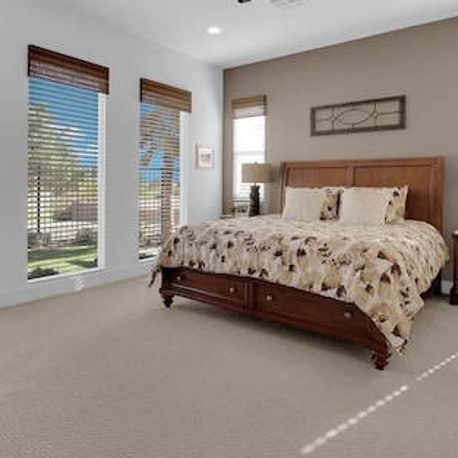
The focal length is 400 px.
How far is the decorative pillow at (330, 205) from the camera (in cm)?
447.3
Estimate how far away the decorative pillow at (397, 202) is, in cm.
415.2
